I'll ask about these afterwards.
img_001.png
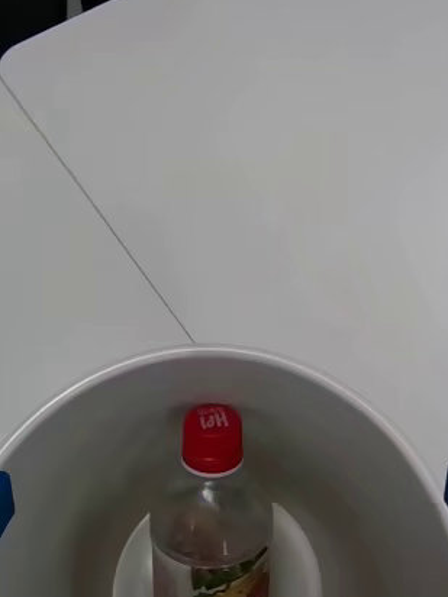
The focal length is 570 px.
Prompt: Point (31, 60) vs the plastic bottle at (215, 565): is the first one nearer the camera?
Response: No.

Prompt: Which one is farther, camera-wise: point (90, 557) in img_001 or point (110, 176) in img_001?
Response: Point (110, 176) in img_001.

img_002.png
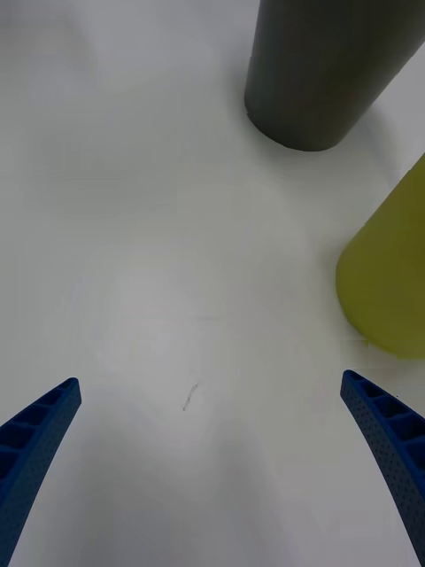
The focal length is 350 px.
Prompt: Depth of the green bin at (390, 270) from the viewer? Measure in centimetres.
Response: 29.2 centimeters.

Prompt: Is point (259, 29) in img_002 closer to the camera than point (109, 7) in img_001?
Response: Yes.

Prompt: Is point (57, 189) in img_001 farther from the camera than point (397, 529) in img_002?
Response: Yes.

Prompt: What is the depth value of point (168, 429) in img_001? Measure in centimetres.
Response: 31.8 centimeters.

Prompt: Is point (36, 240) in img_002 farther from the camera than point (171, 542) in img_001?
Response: Yes.

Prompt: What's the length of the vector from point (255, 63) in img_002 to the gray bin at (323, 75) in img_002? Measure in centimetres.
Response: 9.2 centimeters.

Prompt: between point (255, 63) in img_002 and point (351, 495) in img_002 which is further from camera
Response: Point (255, 63) in img_002.

